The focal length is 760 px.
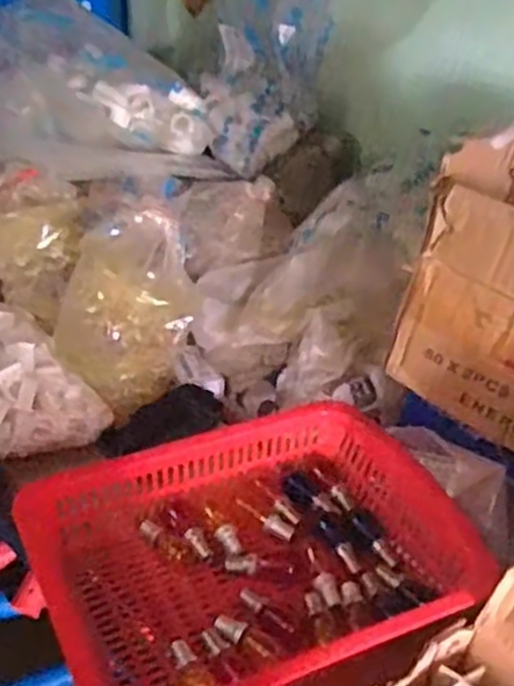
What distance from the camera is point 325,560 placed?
21.85 inches

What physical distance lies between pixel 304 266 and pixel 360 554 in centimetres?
24.9

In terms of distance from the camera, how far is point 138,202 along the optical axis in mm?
643

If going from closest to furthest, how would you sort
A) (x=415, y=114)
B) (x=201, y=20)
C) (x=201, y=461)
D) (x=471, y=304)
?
1. (x=471, y=304)
2. (x=201, y=461)
3. (x=415, y=114)
4. (x=201, y=20)

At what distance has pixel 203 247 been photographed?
0.74 m

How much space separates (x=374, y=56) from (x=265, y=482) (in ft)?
1.38

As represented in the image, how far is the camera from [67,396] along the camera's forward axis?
2.058ft

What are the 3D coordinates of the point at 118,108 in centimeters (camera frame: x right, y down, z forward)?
(-13.1, -22.0, 73.9)

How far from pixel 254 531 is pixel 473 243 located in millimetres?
257

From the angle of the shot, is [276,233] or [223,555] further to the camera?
[276,233]

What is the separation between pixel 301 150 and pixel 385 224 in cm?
20.4

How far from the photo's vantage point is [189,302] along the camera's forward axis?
2.198ft

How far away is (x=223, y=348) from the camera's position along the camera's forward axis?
703 millimetres

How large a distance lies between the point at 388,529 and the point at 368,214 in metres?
0.26

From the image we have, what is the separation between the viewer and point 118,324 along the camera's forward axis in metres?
0.65

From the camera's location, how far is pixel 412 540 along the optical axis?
22.22 inches

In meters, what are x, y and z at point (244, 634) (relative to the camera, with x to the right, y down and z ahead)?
(-0.008, 0.193, 0.492)

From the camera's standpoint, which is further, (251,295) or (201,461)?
(251,295)

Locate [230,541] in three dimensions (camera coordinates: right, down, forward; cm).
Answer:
(-2.0, 14.7, 55.5)

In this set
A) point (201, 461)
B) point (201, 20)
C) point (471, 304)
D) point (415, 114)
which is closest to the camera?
point (471, 304)

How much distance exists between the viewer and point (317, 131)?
0.82 metres

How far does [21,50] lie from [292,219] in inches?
12.39

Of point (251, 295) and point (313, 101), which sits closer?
point (251, 295)
